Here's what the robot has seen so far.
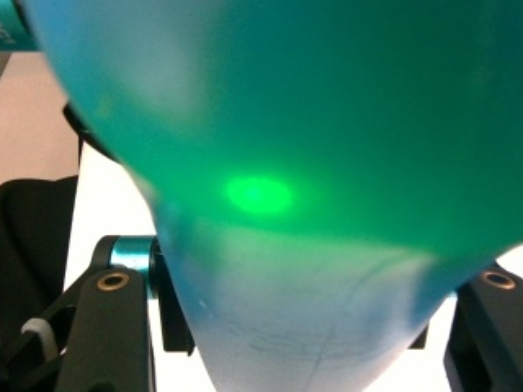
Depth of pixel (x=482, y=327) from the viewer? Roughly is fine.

Around 0.06 m.

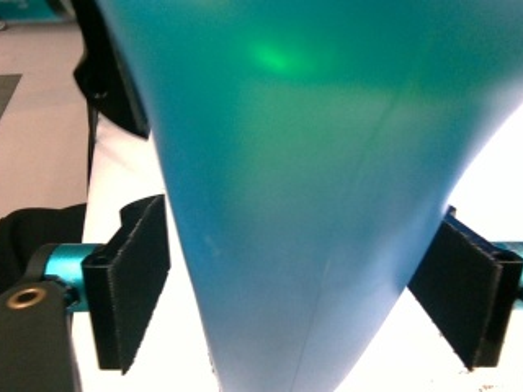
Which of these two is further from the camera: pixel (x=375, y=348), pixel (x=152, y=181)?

Pixel (x=152, y=181).

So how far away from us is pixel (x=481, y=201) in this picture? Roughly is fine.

Around 0.30 m.

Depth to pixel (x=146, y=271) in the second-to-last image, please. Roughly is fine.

Around 0.08 m.

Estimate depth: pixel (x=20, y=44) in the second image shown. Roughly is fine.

Around 1.65 m.

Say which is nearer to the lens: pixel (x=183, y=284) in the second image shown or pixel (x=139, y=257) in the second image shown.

Pixel (x=139, y=257) in the second image shown.

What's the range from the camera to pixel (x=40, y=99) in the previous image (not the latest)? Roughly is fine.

Around 1.23 m.

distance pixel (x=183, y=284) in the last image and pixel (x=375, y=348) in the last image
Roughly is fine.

Around 0.13 m.

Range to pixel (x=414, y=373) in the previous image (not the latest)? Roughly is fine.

Around 0.19 m.

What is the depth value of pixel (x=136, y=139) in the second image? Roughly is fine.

Around 0.32 m.

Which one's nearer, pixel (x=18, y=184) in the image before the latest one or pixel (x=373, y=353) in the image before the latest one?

Pixel (x=373, y=353) in the image before the latest one.

